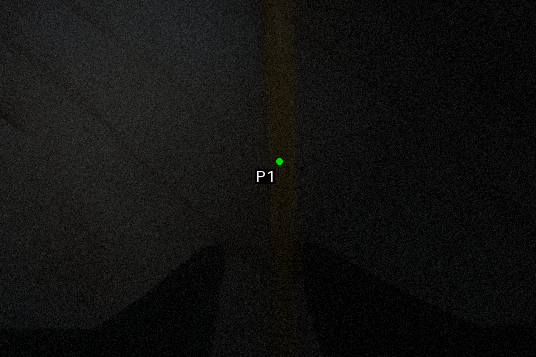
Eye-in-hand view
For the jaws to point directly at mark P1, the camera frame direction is up.
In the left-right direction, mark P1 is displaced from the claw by 0.004 m to the right.
